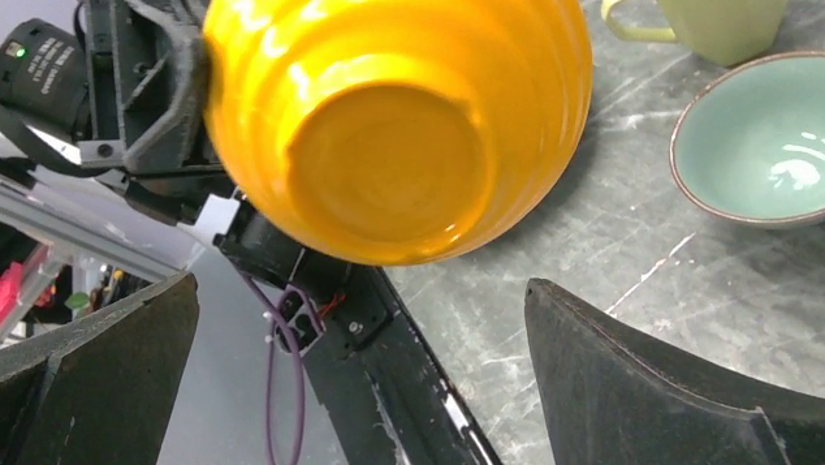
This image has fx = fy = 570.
the pale yellow mug near column 731, row 7 lateral offset from jaws (millimetres; count right as positive):
247
the pale green bowl near column 797, row 126 forward offset from the gripper tips along the tool axis (millimetres):
197
the pale green bowl near column 797, row 126 left-right offset from the jaws (millimetres; count right as positive):
274
